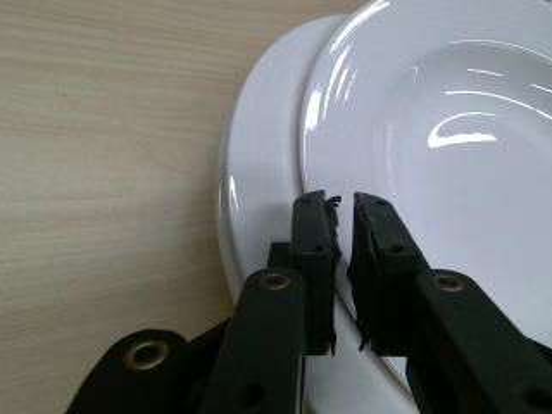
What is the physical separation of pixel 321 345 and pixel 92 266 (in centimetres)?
8.8

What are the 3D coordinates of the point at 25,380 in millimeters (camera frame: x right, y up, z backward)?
(-70, -48, -110)

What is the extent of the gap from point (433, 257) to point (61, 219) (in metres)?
0.143

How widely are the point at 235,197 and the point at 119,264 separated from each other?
60mm

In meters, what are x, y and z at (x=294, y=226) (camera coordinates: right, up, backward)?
(0.004, -0.004, -0.085)

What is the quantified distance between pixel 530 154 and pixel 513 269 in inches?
2.57

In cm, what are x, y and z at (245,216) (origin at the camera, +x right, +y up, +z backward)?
(-0.7, -0.2, -9.6)

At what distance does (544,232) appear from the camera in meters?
0.172

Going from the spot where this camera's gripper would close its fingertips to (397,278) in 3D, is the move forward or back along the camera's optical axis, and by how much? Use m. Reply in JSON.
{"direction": "back", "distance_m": 0.039}

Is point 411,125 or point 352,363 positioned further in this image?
point 411,125

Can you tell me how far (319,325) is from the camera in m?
0.076

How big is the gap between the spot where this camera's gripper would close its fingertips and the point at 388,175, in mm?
59

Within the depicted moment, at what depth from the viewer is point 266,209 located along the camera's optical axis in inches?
3.87

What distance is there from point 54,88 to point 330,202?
119 mm

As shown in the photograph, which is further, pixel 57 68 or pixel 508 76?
pixel 508 76

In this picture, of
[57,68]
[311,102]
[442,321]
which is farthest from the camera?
[57,68]

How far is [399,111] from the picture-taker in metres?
0.165

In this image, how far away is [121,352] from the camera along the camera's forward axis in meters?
0.061

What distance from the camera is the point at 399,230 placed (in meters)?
0.082

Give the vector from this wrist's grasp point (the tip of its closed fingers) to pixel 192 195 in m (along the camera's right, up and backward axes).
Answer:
(-0.053, 0.012, -0.041)

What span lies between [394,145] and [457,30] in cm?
6.8

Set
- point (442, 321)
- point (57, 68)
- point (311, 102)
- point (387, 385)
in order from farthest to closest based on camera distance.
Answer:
1. point (57, 68)
2. point (311, 102)
3. point (387, 385)
4. point (442, 321)

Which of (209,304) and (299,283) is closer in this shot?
(299,283)

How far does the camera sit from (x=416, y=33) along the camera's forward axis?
0.167 meters

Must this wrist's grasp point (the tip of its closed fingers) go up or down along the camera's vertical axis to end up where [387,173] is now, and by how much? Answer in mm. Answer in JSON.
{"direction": "up", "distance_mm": 22}

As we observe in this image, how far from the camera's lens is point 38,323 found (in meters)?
0.117

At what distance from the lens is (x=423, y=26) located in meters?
0.168
